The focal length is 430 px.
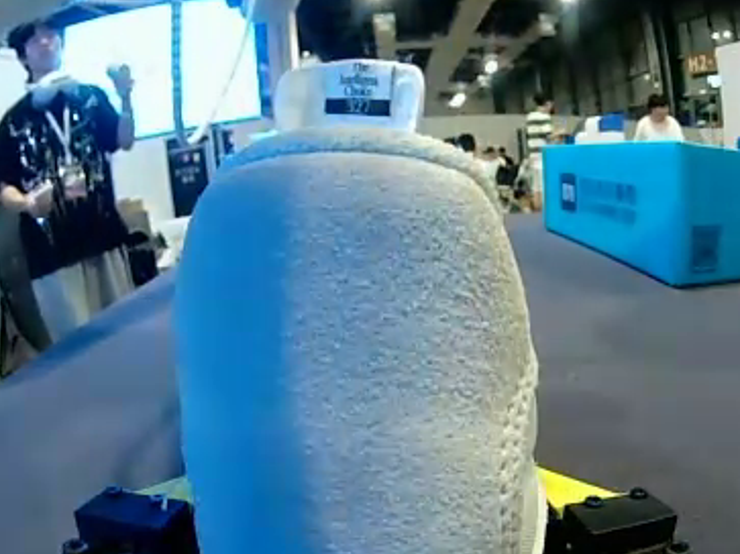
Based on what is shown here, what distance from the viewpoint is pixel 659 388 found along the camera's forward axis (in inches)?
7.54

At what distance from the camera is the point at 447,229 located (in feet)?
0.213

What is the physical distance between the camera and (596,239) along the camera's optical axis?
49.7cm

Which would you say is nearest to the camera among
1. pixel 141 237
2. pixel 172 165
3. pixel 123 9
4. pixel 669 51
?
pixel 123 9

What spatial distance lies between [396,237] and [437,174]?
0.56 inches

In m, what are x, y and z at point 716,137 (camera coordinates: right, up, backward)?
(4.801, 2.089, -4.323)

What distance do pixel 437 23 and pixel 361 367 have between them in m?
7.462

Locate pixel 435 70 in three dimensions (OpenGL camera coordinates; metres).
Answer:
(1.053, 3.444, -6.472)

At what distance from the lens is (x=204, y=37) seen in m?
1.589

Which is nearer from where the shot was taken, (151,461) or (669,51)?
(151,461)

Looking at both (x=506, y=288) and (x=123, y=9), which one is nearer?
(x=506, y=288)

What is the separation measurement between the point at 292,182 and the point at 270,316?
21mm

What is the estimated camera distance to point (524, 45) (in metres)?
6.153

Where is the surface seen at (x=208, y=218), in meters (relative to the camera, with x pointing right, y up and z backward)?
(-0.027, 0.010, -0.068)

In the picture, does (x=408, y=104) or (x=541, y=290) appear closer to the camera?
(x=408, y=104)

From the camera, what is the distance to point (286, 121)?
192 millimetres

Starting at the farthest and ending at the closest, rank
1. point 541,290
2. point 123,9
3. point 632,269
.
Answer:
point 123,9, point 632,269, point 541,290

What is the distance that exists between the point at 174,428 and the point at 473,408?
0.205 meters

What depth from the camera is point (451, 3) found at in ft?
19.121

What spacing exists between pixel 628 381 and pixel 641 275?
0.235m

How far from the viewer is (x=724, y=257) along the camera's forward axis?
1.075ft

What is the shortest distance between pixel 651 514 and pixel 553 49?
7.746m

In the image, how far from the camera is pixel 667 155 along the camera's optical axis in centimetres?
32.7
